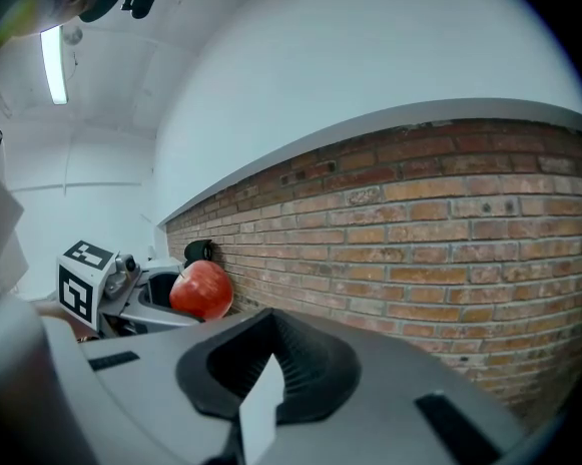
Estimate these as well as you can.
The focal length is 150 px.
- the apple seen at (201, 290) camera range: 14 centimetres
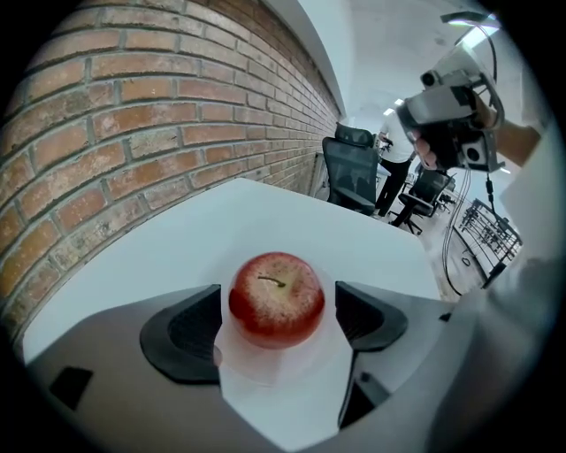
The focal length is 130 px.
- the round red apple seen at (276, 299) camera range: 8 centimetres
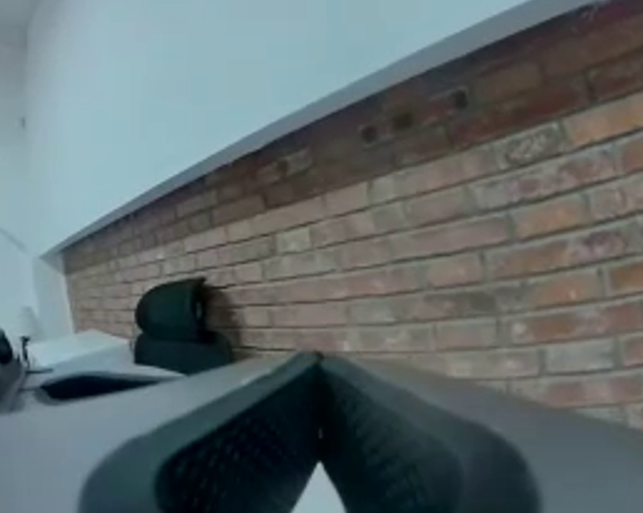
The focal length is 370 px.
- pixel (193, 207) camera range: 109 centimetres
